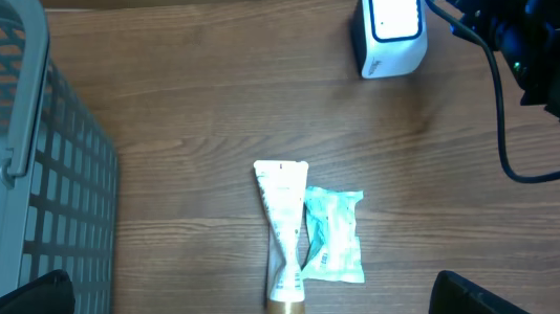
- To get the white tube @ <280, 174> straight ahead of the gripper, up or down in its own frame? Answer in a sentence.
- In gripper coordinates, the vertical direction toward the white tube @ <280, 174> is down.
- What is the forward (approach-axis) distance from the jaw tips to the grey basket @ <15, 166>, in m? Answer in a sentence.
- The axial distance from the jaws to the grey basket @ <15, 166> is 0.133m.
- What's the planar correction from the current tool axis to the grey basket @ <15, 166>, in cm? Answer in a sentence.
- In the gripper's own frame, pointing the fingers straight at the grey basket @ <15, 166> calls for a shift of 15.5cm left and 2.6cm down.
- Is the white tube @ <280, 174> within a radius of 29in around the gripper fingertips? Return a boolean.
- True
